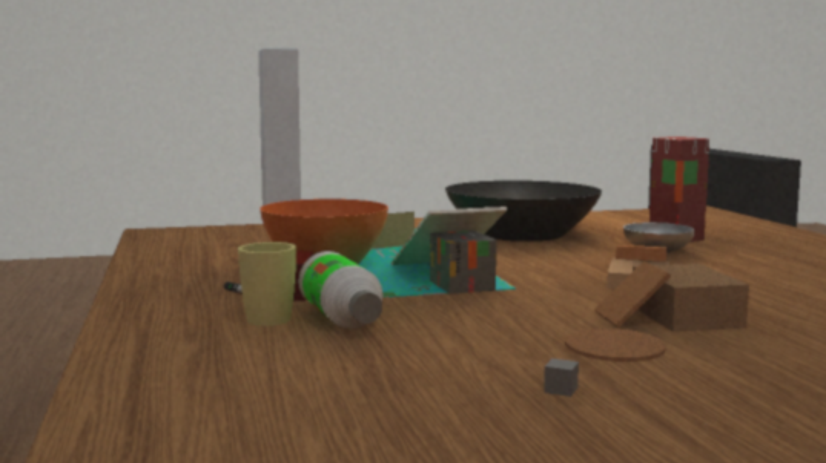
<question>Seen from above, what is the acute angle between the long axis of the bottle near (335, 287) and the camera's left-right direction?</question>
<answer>about 67°</answer>
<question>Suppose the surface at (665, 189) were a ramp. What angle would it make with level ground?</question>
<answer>about 90°</answer>
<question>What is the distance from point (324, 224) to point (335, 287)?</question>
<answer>about 0.22 metres</answer>
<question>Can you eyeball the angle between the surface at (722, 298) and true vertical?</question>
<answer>about 0°</answer>
